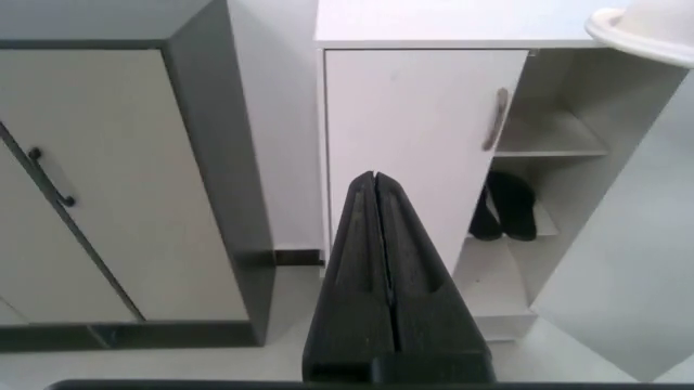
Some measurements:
distance from the closed door located at 407,118 to pixel 104,120 in m? 0.414 m
Any idea how far pixel 647,155 is from pixel 166,96 in m? 0.713 m
What is the distance between the camera and the slim vertical handle located at 498,120 in m? 0.481 m
Tell me the distance between the slim vertical handle located at 498,120 and pixel 346,106. In m, please. 0.209 m
How far into the scene is the closed door located at 407,118, counting from the camera in m? 0.486 m
